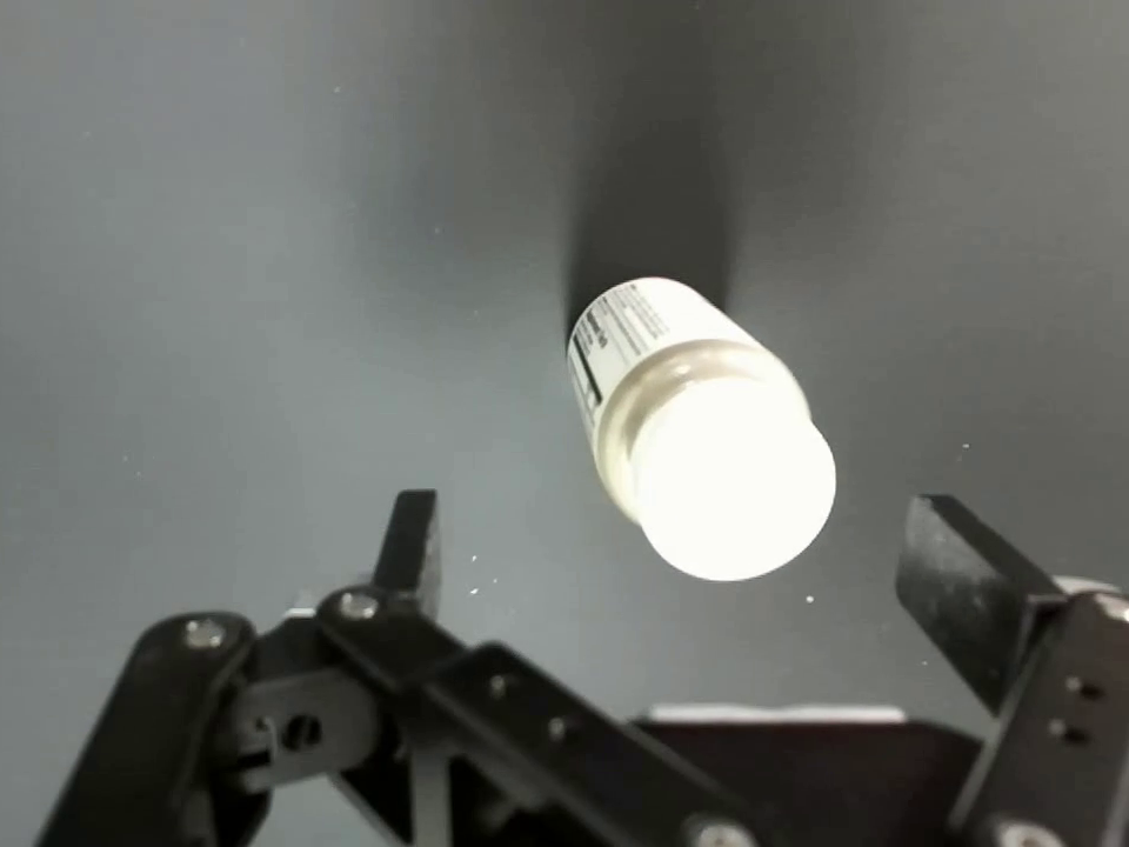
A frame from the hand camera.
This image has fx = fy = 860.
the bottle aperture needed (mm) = 48
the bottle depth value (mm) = 177
